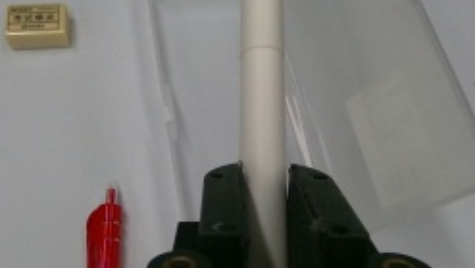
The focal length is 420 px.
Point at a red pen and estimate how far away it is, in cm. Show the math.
Position in the image: (102, 259)
Opposite edges: (88, 253), (121, 254)
Apparent size = √((121 - 88)² + (254 - 253)²) = 33 px
Physical size ≈ 1.5 cm
Distance from the camera = focal length × physical size / apparent size = 420 × 1.5 / 33 = 19.1 cm
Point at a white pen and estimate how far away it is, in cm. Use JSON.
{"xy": [260, 81], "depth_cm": 9.1}
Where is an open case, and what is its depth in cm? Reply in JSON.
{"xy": [352, 60], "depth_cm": 19.4}
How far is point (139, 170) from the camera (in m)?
0.216
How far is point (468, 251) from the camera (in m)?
0.215
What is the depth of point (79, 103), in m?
0.228
